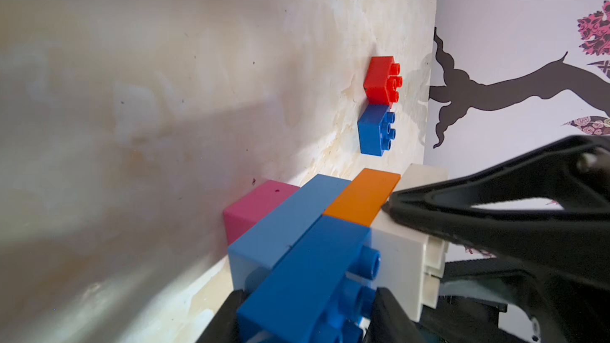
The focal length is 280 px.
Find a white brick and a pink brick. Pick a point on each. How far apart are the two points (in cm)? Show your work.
White brick: at (401, 254), depth: about 9.9 cm
Pink brick: at (255, 202), depth: about 12.0 cm
Offset across the image: about 5.7 cm
Depth offset = 12.0 - 9.9 = 2.1 cm
Distance = sqrt(offset across the image^2 + depth offset^2) = sqrt(5.7^2 + 2.1^2) = 6.1 cm
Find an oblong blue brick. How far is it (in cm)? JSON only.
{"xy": [305, 276], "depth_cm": 8.1}
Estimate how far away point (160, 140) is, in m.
0.087
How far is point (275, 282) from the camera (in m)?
0.080
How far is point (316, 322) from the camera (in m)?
0.071
